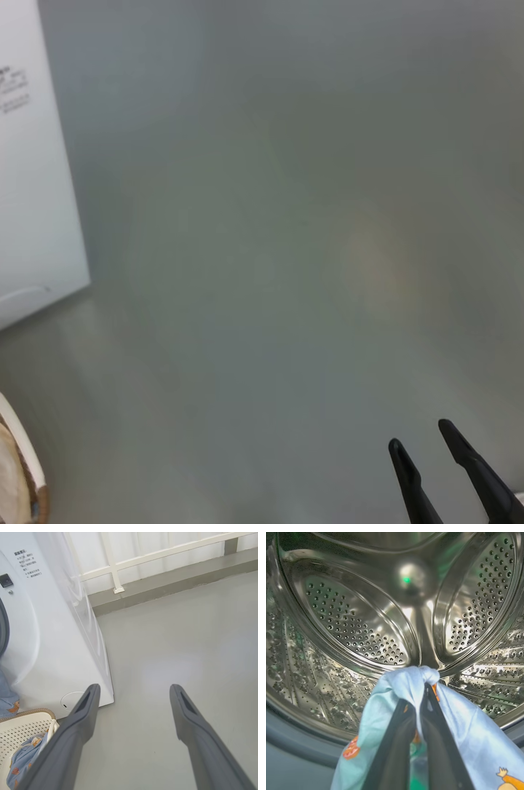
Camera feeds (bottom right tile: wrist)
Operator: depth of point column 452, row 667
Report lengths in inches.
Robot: Approximately 17.2 inches
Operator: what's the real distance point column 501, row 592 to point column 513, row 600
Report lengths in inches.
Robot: Approximately 1.4 inches
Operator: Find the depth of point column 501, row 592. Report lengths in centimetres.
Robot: Approximately 36.9 centimetres
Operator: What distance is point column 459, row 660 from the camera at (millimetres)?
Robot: Approximately 435 millimetres
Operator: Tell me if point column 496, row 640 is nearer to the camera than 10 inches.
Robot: No
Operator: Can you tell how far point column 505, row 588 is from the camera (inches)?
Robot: Approximately 14.2 inches
